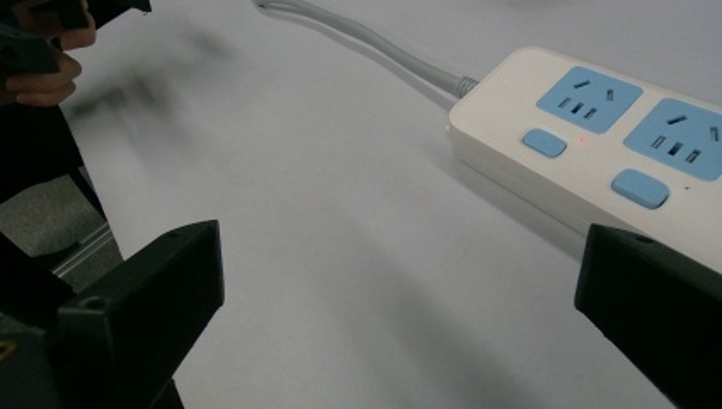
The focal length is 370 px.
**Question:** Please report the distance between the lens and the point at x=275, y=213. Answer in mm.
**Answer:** approx. 229 mm

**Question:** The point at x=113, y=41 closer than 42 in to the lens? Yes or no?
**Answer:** yes

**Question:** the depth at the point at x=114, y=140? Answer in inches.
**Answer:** approx. 12.8 in

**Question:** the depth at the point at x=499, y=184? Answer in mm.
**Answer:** approx. 195 mm

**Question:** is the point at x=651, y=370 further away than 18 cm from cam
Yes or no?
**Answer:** no

